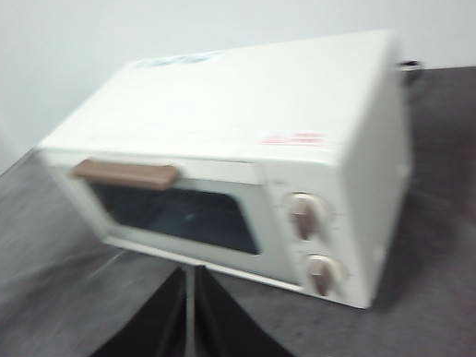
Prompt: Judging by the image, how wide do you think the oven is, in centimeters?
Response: 26.5 cm

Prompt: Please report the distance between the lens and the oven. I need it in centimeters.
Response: 33.6 cm

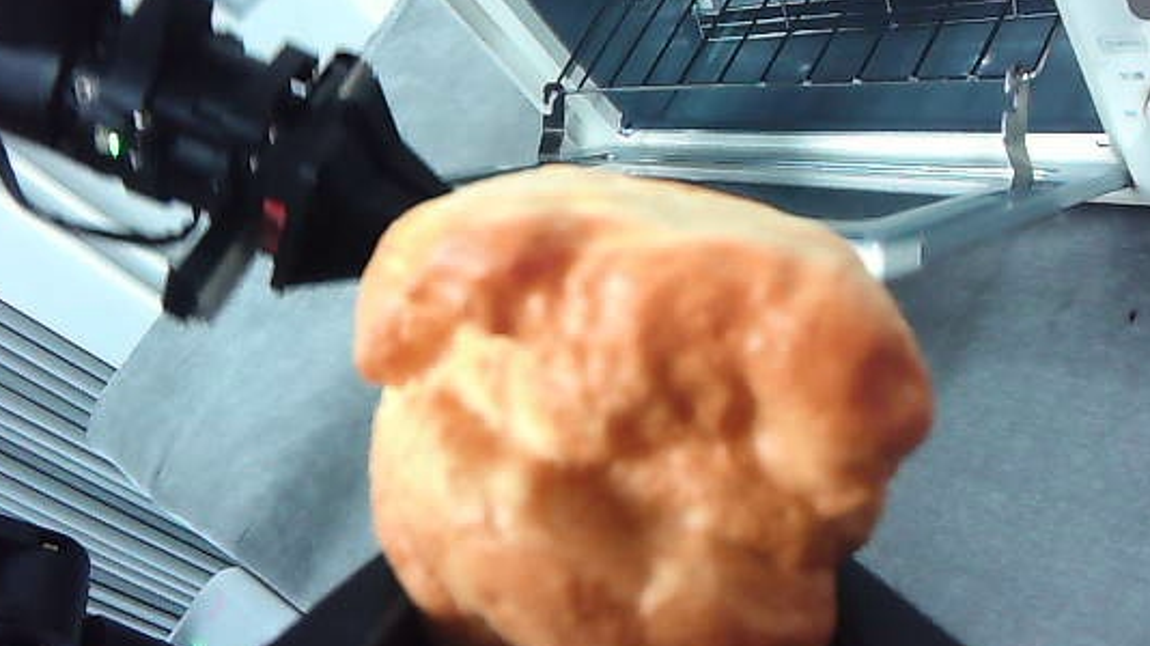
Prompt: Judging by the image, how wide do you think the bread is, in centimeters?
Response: 4.8 cm

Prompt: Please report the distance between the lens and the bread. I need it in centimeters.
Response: 7.6 cm

